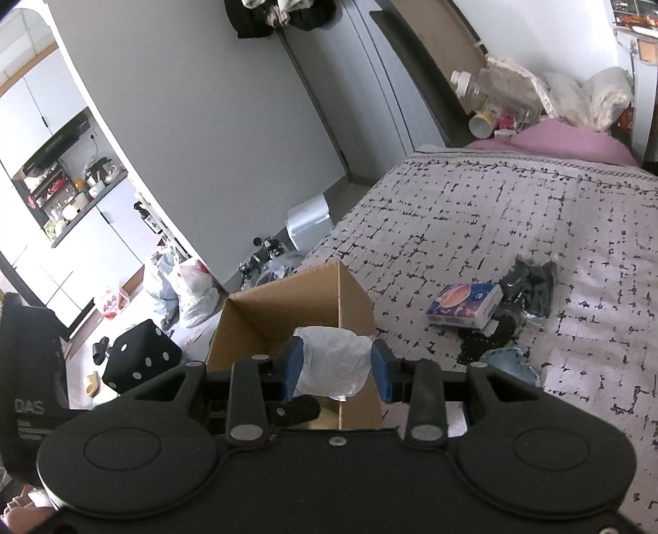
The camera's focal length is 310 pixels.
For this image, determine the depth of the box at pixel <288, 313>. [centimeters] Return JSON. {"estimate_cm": 36.5}
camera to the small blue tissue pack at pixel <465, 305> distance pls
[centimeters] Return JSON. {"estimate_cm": 28.0}
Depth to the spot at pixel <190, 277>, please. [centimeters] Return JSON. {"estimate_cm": 127.3}
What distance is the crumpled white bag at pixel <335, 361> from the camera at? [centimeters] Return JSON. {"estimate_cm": 13.4}
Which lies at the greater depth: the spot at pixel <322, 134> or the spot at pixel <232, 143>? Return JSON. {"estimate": "spot at pixel <322, 134>"}
